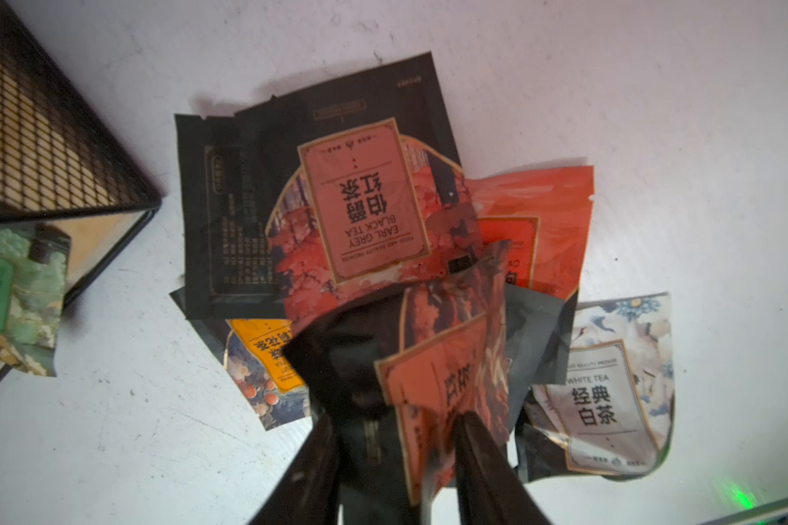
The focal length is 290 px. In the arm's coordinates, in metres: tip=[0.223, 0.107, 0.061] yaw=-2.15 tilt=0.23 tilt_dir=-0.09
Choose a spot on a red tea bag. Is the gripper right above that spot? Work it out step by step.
Red tea bag: at (444, 377)
Going straight down, the gripper lands at: (410, 430)
Gap right in the picture ≈ 0.010 m
Gap up in the picture ≈ 0.027 m
Picture right, in the arm's axes = (cos(yaw), sin(yaw)) = (cos(-2.15), sin(-2.15)) = (-0.547, -0.837)
Picture up, in the arm's axes = (-sin(yaw), cos(yaw)) = (0.837, -0.547)
Move = gap right × picture right + gap up × picture up = 0.010 × (-0.547, -0.837) + 0.027 × (0.837, -0.547) = (0.017, -0.023) m
Target = tip + move = (0.223, 0.107) + (0.017, -0.023) = (0.240, 0.084) m
Distance to move = √(0.017² + (-0.023)²) = 0.029 m
Lined up (within 0.02 m)? 0.029 ≥ 0.02, so no
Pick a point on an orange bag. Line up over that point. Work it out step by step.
Orange bag: at (266, 351)
Going straight down, the gripper lands at: (410, 430)
Gap right in the picture ≈ -0.081 m
Gap up in the picture ≈ -0.008 m (measured parallel to the ground, though from here the point appears above the landing spot)
Picture right, in the arm's axes = (cos(yaw), sin(yaw)) = (cos(-2.15), sin(-2.15)) = (-0.547, -0.837)
Picture up, in the arm's axes = (-sin(yaw), cos(yaw)) = (0.837, -0.547)
Move = gap right × picture right + gap up × picture up = -0.081 × (-0.547, -0.837) + (-0.008) × (0.837, -0.547) = (0.038, 0.072) m
Target = tip + move = (0.223, 0.107) + (0.038, 0.072) = (0.261, 0.179) m
Distance to move = √(0.038² + 0.072²) = 0.081 m
Lined up before moving (within 0.02 m)? 0.081 ≥ 0.02, so no
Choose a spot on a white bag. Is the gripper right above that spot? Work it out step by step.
White bag: at (599, 391)
Going straight down, the gripper lands at: (410, 430)
Gap right in the picture ≈ 0.085 m
Gap up in the picture ≈ -0.017 m (measured parallel to the ground, though from here the point appears above the landing spot)
Picture right, in the arm's axes = (cos(yaw), sin(yaw)) = (cos(-2.15), sin(-2.15)) = (-0.547, -0.837)
Picture up, in the arm's axes = (-sin(yaw), cos(yaw)) = (0.837, -0.547)
Move = gap right × picture right + gap up × picture up = 0.085 × (-0.547, -0.837) + (-0.017) × (0.837, -0.547) = (-0.061, -0.062) m
Target = tip + move = (0.223, 0.107) + (-0.061, -0.062) = (0.162, 0.045) m
Distance to move = √((-0.061)² + (-0.062)²) = 0.087 m
Lined up (within 0.02 m)? 0.087 ≥ 0.02, so no
